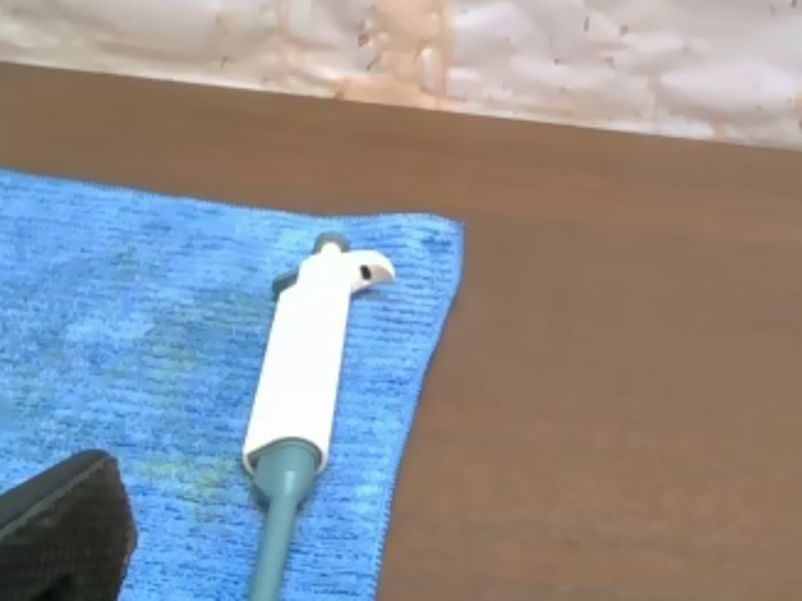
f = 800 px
Hey, is the cloth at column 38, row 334 within 40 cm of your fingertips right now? Write 1 for yes and 0 for no. -> 1
Tell me the sideways distance I'd have to cover to line up with the pipette at column 300, row 374. Reply in plain English. -> Close to 9.3 cm to the left.
how far forward must the claw go to be level with the pipette at column 300, row 374
Reply in plain English. -> Estimated 18.8 cm.
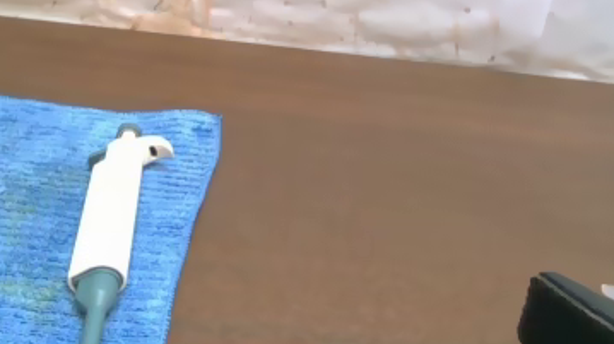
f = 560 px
Hey, is the pipette within 60 cm of your fingertips right now? Write 1 for yes and 0 for no. -> 1
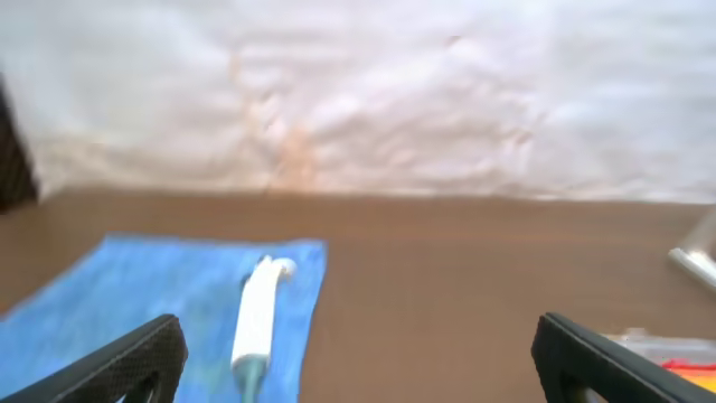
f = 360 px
Hey, is the cloth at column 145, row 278 within 30 cm of your fingertips right now? Write 1 for yes and 0 for no. -> 0
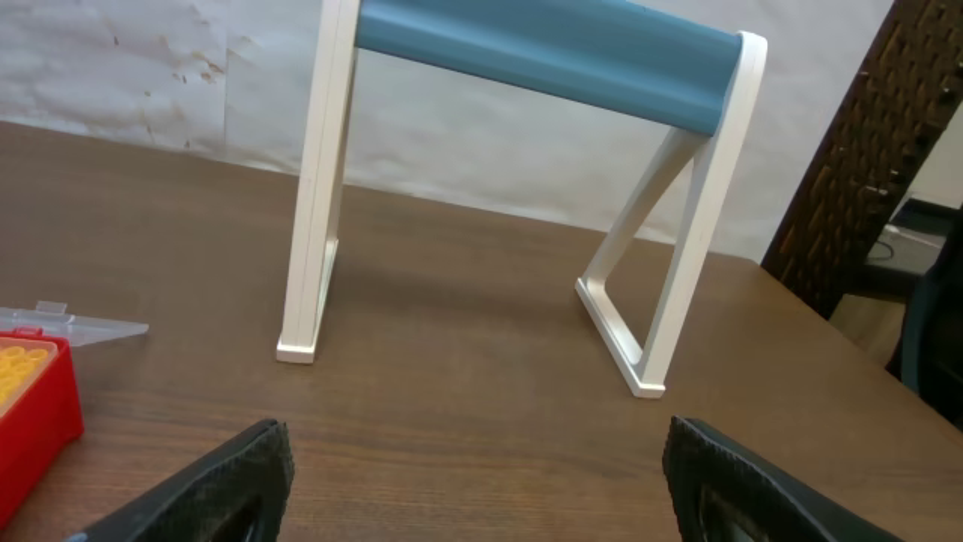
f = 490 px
Hey, is the red box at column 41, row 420 within 50 cm of your fingertips right now? Write 1 for yes and 0 for no. -> 1
